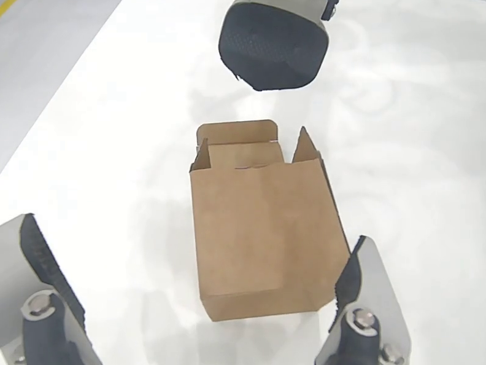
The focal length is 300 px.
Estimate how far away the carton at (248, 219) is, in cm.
17.1
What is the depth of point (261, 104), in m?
0.314
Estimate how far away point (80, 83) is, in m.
0.349
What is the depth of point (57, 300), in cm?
8.1
